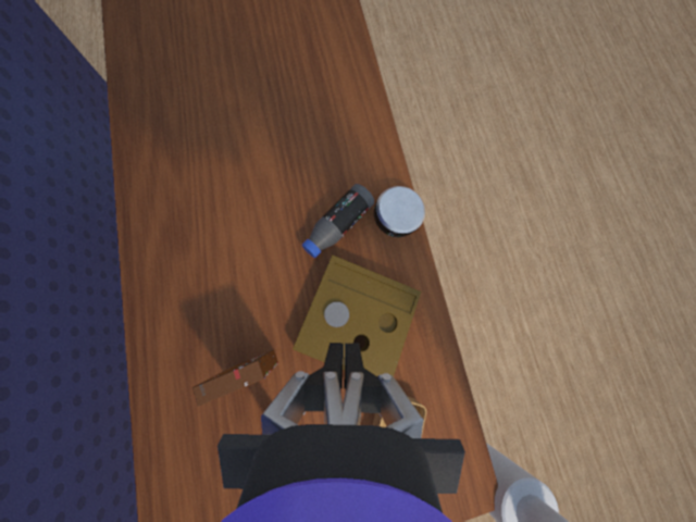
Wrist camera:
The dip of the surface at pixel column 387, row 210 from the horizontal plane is 0°.
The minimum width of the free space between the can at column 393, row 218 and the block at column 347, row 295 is 7.9 cm.
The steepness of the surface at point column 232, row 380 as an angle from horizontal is 0°.
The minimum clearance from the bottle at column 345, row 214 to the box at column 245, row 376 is 15.6 cm.
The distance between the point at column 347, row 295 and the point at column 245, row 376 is 18.1 cm.
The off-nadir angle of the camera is 14°.
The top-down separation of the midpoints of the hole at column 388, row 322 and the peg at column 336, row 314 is 8.0 cm.
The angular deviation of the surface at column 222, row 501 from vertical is 90°.
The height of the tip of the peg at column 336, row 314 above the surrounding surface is 0.7 cm.
